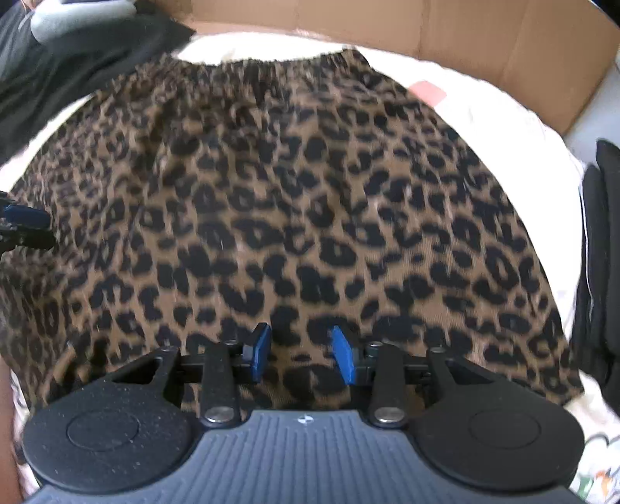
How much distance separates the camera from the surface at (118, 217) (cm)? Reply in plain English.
Estimated at 16.7 centimetres.
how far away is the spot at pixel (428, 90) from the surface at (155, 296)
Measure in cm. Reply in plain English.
About 31.2 centimetres apart.
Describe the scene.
A brown and black leopard-print garment is spread out over a white sheet, with a black and grey gripper with blue-tipped fingers in front of it. Dark fabric lies at the left and right sides, and a piece of cardboard stands behind. Part of another dark device with a blue tip shows at the left edge.
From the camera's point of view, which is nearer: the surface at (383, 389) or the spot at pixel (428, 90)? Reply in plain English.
The surface at (383, 389) is closer to the camera.
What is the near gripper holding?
Nothing; its fingers are open.
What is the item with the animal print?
It is a leopard-print piece of fabric, gathered along its top edge like a skirt.
